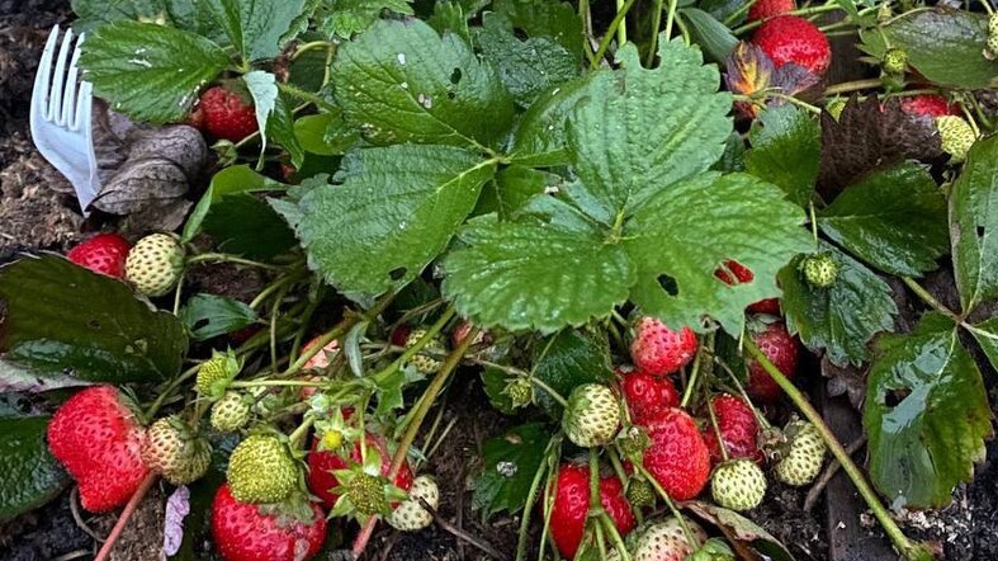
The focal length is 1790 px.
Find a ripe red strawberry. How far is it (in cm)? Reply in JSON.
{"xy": [99, 447], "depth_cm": 61.6}
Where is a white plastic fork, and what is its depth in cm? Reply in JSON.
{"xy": [64, 114], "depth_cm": 70.6}
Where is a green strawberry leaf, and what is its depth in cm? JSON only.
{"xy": [383, 213], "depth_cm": 58.1}
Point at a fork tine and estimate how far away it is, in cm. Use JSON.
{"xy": [60, 78], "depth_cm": 71.2}
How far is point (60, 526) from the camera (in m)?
0.647
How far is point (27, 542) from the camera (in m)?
0.644
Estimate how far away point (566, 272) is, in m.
0.543
